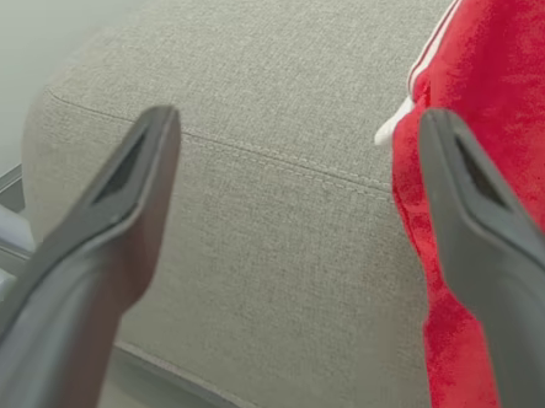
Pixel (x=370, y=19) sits 42.6 centimeters from the camera.
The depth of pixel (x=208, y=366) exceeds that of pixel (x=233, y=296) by 6.4 centimeters.
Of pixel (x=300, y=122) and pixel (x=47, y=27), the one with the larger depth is pixel (x=47, y=27).
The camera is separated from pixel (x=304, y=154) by 35.6 centimeters.
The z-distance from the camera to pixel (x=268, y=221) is 36.4 centimeters.
